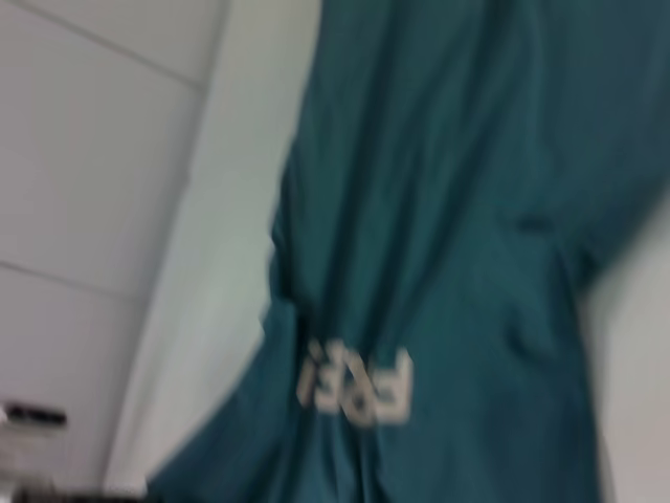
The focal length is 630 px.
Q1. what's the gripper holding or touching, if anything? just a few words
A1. can't tell, gripper isn't clearly visible

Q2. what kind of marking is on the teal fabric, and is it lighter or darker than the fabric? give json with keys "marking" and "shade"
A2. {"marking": "lettering", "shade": "lighter"}

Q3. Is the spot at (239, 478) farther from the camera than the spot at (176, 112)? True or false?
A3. false

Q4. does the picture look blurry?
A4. yes, the whole picture is pretty blurry.

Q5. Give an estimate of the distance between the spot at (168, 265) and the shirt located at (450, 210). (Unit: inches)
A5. roughly 25.0 inches

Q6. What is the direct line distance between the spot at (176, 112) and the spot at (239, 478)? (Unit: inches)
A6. roughly 28.9 inches

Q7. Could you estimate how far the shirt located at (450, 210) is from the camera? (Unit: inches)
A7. roughly 17.5 inches

